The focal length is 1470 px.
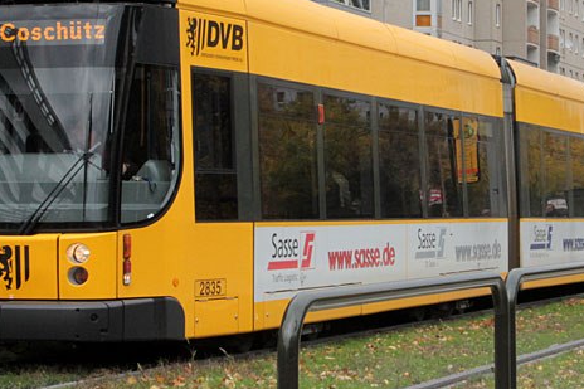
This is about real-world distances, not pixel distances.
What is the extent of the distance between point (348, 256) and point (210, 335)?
8.30ft

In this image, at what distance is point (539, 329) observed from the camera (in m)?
5.63

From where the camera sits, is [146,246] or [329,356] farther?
[146,246]

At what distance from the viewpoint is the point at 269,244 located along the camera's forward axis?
12586 mm

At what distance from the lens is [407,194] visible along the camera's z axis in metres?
15.4

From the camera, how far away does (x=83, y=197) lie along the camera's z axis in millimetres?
11118

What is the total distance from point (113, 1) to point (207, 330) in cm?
268

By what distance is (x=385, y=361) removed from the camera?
4.52m

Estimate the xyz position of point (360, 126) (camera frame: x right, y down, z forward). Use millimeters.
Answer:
(671, -665, 14392)

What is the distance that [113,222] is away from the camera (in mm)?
11103

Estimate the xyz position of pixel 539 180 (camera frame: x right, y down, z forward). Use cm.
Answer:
(340, -19, 2015)

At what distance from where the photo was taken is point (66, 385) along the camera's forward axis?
10255 millimetres

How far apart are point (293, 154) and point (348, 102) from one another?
133 cm

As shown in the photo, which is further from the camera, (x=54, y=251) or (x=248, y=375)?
(x=54, y=251)

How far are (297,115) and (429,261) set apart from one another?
3410mm

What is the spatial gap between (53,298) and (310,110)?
337 centimetres

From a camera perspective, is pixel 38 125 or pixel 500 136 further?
pixel 500 136

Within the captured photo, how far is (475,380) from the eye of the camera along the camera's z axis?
500 centimetres

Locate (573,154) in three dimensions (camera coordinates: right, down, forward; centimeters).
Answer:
(422, -60, 2198)

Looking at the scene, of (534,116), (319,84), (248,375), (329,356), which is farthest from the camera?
(534,116)

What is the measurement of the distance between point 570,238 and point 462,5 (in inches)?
2306

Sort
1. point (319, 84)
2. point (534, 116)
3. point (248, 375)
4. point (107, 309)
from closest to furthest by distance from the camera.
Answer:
point (248, 375)
point (107, 309)
point (319, 84)
point (534, 116)

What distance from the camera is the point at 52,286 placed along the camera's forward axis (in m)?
11.1
